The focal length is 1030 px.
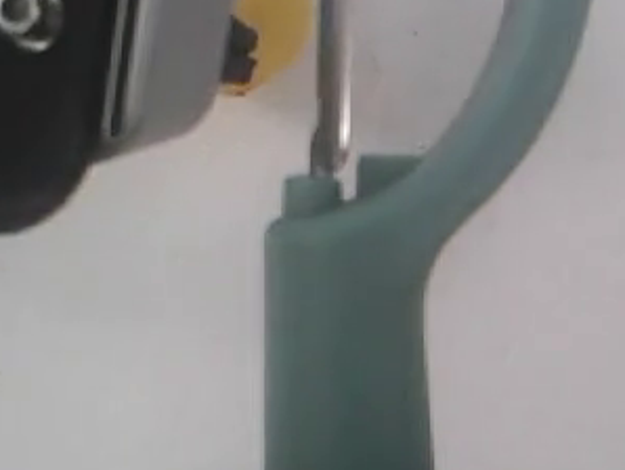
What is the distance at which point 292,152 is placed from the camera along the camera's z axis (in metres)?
0.34

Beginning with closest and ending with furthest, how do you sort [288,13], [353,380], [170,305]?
[353,380] → [288,13] → [170,305]

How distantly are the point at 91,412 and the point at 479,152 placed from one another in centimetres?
23.8

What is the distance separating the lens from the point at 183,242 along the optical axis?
336 mm

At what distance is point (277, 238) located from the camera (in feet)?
0.37

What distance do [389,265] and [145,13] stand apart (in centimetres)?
3.8

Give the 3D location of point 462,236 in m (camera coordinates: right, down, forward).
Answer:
(0.049, 0.000, 0.339)

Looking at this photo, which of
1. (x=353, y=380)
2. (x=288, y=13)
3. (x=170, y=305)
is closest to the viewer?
(x=353, y=380)

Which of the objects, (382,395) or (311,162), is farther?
(311,162)

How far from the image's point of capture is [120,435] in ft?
1.06

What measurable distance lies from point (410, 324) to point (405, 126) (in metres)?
0.24

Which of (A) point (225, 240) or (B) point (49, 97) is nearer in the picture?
(B) point (49, 97)

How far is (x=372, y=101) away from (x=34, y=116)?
0.787ft

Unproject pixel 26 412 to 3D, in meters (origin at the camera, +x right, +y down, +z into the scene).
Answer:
(-0.089, 0.055, 0.323)

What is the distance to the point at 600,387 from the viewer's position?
330 millimetres

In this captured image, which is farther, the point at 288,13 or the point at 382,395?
the point at 288,13

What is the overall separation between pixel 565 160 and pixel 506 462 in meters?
0.10

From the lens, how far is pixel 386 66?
1.149 ft

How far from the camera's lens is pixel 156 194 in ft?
1.11

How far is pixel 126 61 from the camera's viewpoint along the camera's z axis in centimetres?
11.4

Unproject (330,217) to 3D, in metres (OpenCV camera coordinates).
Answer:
(0.002, -0.002, 0.111)

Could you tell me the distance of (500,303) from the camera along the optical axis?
0.34 meters

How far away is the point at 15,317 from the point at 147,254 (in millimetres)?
46
